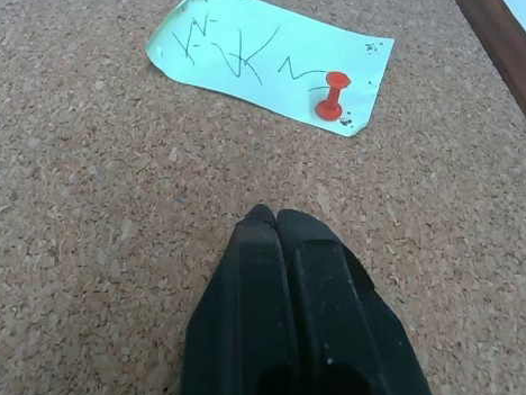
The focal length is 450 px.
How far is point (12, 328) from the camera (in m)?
0.091
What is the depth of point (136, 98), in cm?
13.4
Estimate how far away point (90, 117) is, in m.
0.128
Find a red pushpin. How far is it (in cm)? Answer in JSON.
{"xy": [327, 108], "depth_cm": 13.3}
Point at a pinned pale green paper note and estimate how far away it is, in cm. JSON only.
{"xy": [241, 46], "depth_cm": 15.2}
